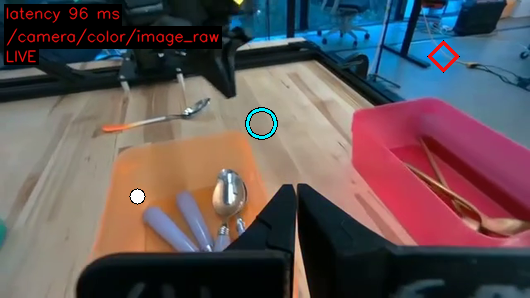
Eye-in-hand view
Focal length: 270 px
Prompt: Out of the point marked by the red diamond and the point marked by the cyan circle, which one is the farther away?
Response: The point marked by the red diamond

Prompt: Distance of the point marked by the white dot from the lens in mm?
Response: 278 millimetres

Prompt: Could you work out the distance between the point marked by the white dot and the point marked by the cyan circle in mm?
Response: 214 millimetres

